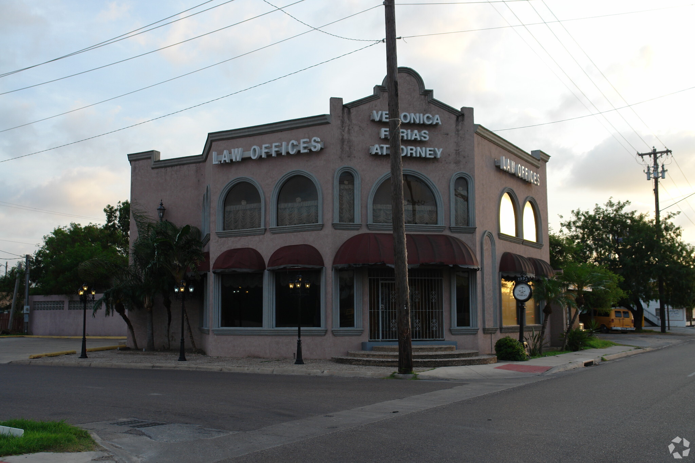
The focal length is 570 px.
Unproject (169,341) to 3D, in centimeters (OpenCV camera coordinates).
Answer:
(-752, 467, 2411)

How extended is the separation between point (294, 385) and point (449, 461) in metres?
8.04

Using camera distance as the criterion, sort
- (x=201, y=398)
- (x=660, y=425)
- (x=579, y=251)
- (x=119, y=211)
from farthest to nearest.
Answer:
(x=119, y=211) > (x=579, y=251) > (x=201, y=398) > (x=660, y=425)

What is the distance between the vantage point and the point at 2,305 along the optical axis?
54125 mm

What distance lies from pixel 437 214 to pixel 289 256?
548 cm

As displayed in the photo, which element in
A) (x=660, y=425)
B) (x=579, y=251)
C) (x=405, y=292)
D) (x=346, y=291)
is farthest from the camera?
(x=579, y=251)

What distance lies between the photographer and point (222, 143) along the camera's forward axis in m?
21.8

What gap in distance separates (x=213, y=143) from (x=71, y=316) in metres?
24.4

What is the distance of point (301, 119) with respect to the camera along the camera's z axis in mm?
20297

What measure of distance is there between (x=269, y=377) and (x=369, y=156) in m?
8.52

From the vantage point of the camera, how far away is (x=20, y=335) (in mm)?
40125

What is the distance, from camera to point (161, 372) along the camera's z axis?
55.5 ft

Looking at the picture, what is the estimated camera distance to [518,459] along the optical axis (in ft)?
20.8

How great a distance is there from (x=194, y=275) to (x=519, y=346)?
489 inches

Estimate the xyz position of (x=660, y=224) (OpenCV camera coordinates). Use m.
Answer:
(22.91, -0.52, 41.62)

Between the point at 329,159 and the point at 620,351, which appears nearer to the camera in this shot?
the point at 329,159

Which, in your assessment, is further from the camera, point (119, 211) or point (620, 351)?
point (119, 211)

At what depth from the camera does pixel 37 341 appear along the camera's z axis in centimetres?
3462

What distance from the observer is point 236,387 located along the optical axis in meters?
13.2

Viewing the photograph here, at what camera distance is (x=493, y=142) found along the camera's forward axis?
22109mm

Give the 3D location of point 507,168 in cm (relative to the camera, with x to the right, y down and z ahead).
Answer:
(630, -250, 2245)

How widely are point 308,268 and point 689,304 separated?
34744 millimetres
